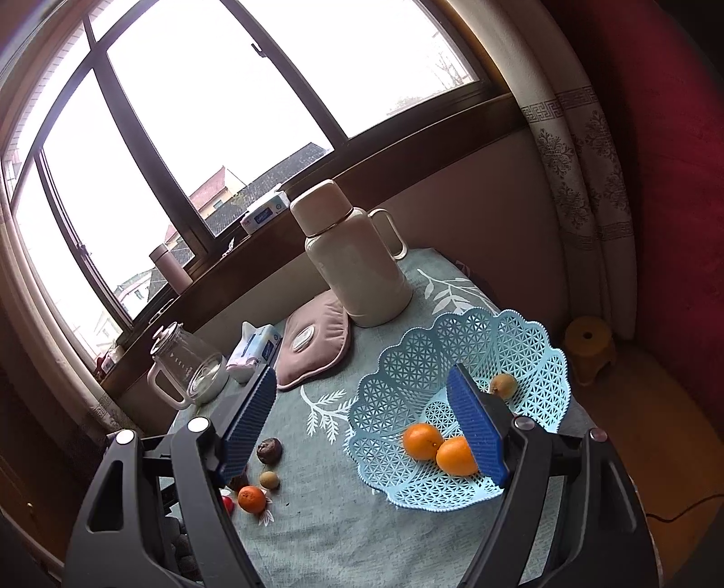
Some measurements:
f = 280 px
distance camera the point at (227, 173)
In cm, please.
roughly 72.5 cm
For this image, determine the depth of the point at (380, 396). In cm, please.
roughly 29.9 cm
Could you estimate how far the point at (445, 393) is from the camera in cm?
roughly 28.9 cm
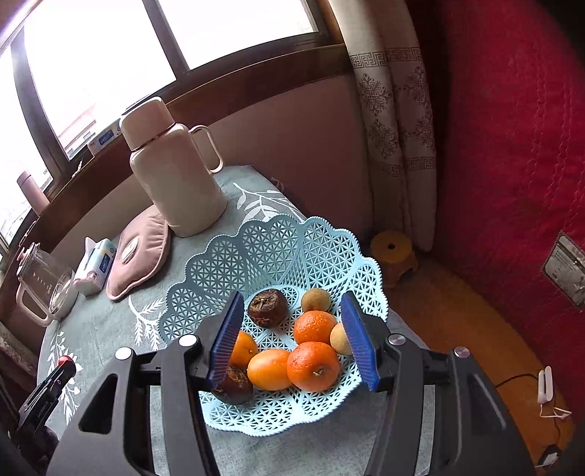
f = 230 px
distance camera the point at (461, 195)
In cm, please.
roughly 68.8 cm
For this image, determine the depth of the point at (406, 207). In cm, please.
roughly 85.7 cm
Could you estimate how far the point at (276, 207) is from the camera in cm?
roughly 35.9 cm
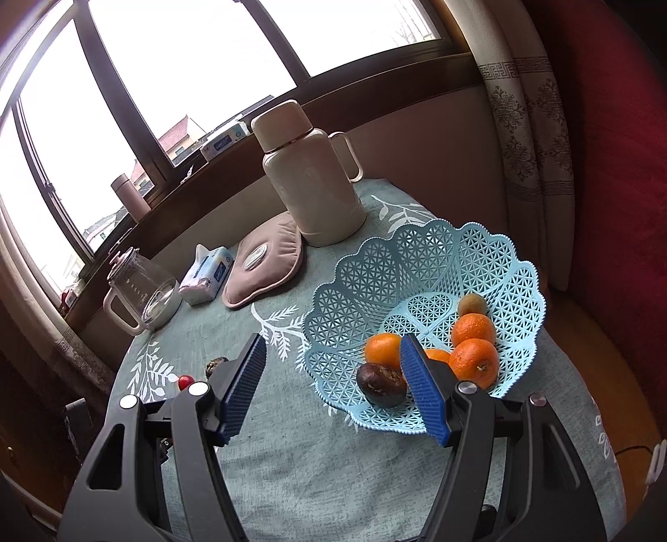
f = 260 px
distance camera the point at (328, 427)
In cm, please.
roughly 20.6 cm
For this image, determine the depth of the point at (425, 259). In cm, please.
roughly 27.5 cm
Could you estimate how far the point at (470, 151) is from the camera in cm?
roughly 65.4 cm
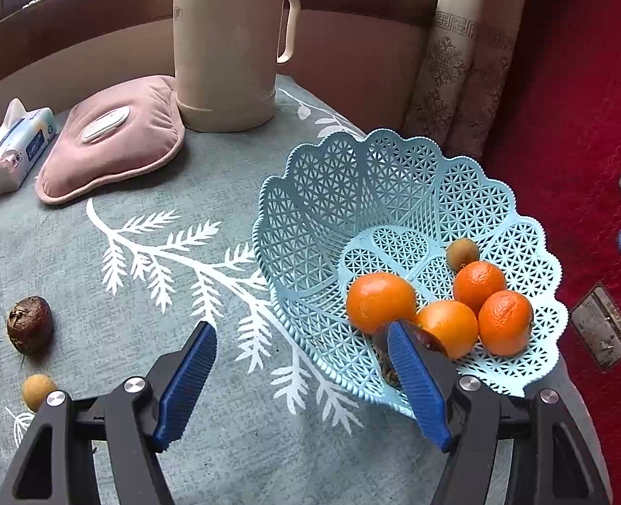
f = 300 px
distance camera the point at (510, 183)
In cm, please.
roughly 76.8 cm
For this image, determine the depth of the point at (277, 391). In cm, please.
roughly 14.9 cm
Could you estimate how far the point at (364, 20) is from the camera in cm?
roughly 53.1 cm
